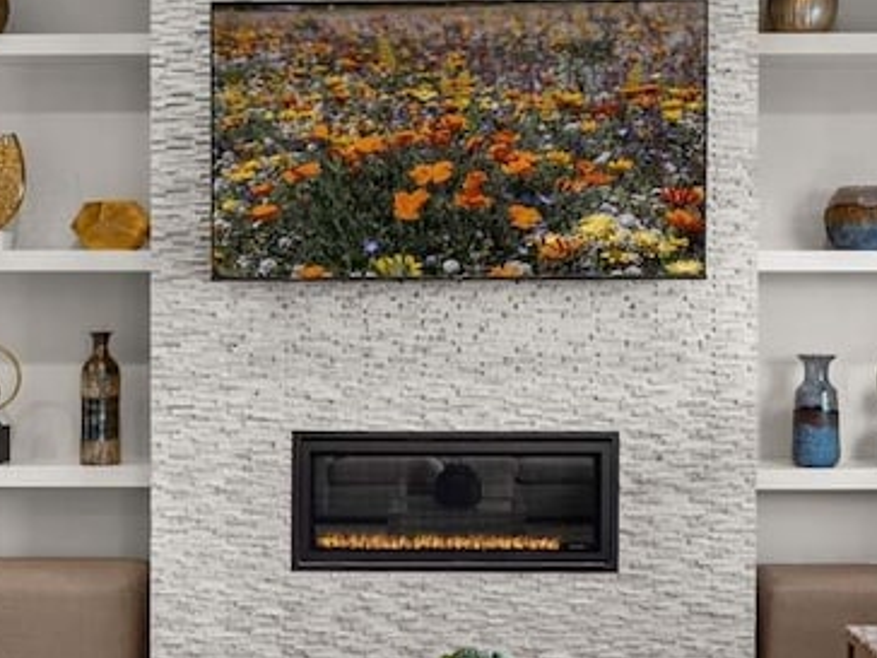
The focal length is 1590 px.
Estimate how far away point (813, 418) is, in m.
5.305
